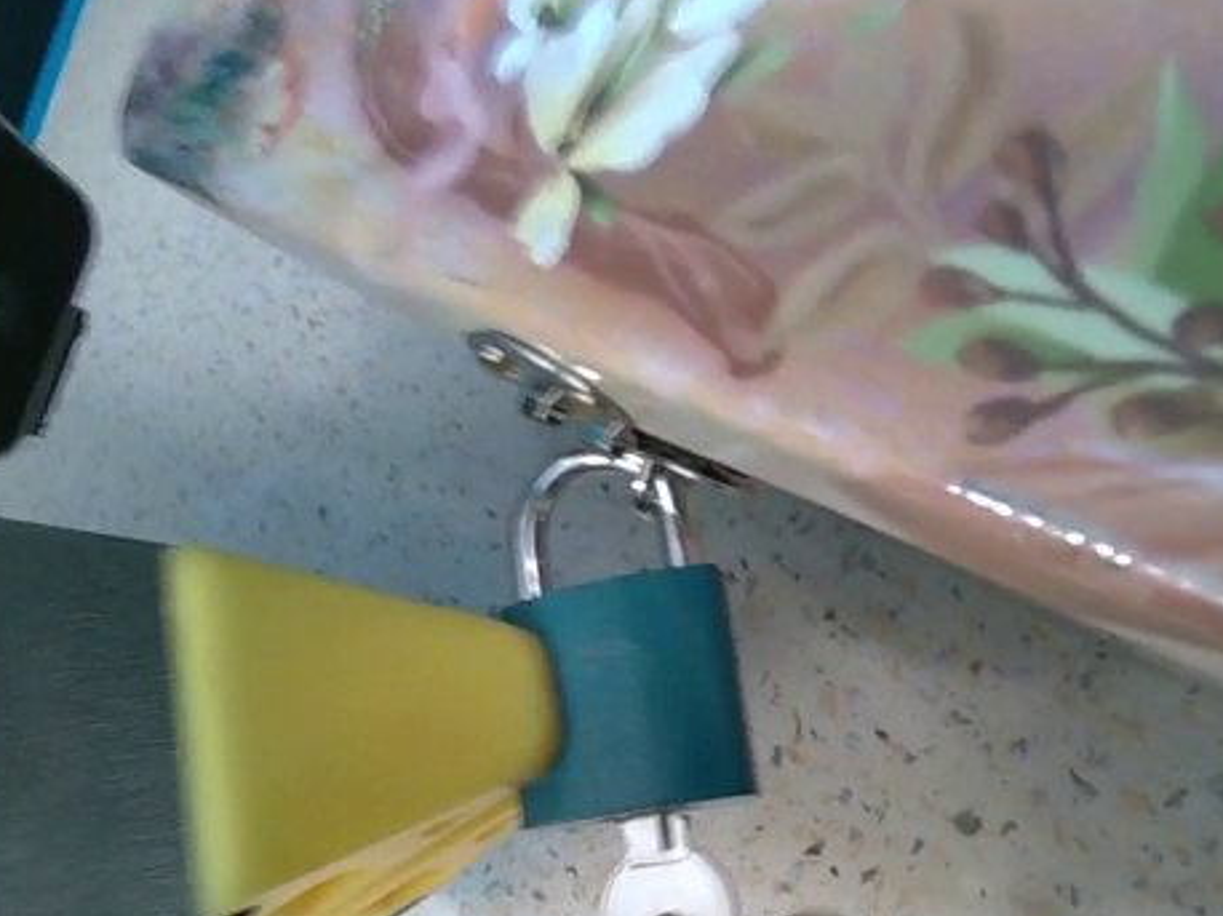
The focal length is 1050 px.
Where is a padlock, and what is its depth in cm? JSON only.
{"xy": [634, 693], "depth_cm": 10.5}
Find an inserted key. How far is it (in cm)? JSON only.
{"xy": [660, 914], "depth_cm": 10.7}
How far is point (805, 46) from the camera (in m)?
0.09
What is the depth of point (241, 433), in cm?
30.4
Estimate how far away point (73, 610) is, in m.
0.10
